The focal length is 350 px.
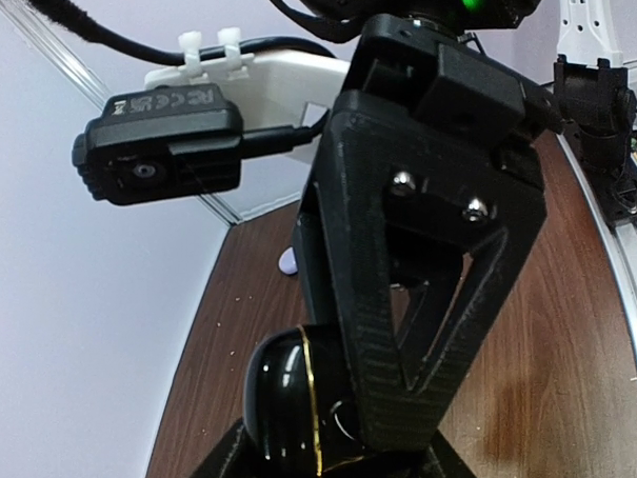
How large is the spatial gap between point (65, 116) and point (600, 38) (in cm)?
86.0

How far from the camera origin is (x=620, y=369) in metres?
0.217

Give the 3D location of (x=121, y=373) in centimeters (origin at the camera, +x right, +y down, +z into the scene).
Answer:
(-36.4, 24.2, 55.0)

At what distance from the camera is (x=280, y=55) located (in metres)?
0.102

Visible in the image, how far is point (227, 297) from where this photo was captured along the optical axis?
657 mm

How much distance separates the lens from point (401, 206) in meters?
0.088

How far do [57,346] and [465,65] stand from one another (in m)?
0.660

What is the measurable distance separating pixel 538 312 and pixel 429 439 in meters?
0.303

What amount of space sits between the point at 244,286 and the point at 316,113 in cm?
55.6

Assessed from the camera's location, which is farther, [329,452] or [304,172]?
[304,172]

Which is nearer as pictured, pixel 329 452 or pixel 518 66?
pixel 329 452

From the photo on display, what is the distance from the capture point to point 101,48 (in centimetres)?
56.2

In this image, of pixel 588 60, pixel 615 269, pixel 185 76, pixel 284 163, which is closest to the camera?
pixel 185 76

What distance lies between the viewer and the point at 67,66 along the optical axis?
1.887 ft

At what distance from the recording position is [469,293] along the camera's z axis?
0.085m

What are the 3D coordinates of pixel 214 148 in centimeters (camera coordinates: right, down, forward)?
(-3.0, -2.6, 9.6)

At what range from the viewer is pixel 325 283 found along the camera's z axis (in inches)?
4.47

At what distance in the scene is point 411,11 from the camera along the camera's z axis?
133mm

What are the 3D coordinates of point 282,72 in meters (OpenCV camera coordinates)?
(-0.012, -0.054, 0.105)

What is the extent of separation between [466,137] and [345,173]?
38 millimetres

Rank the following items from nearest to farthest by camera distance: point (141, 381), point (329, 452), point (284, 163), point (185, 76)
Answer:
1. point (329, 452)
2. point (185, 76)
3. point (141, 381)
4. point (284, 163)

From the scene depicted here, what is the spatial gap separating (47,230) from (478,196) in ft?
2.226

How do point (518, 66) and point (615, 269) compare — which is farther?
point (518, 66)
